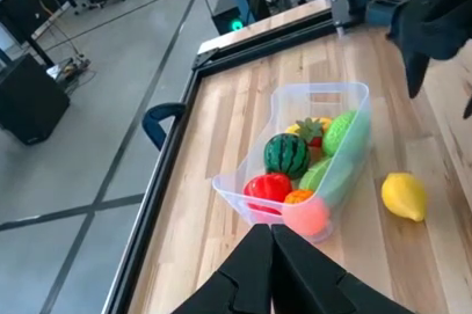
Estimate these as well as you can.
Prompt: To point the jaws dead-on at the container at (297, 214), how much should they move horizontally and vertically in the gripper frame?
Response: right 4.6 cm and down 11.2 cm

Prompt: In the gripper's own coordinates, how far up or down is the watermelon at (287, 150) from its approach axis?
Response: down 6.6 cm

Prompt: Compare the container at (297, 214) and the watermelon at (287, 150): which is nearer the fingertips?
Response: the container

